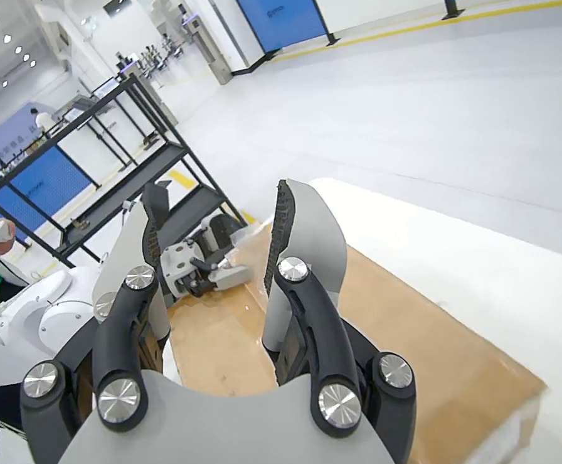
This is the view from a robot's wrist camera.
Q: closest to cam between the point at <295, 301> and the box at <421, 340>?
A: The point at <295, 301> is closer to the camera.
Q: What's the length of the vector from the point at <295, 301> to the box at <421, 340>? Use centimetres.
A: My estimate is 21.1 cm.
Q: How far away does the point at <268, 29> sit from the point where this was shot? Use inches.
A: 151.1 in from the camera.
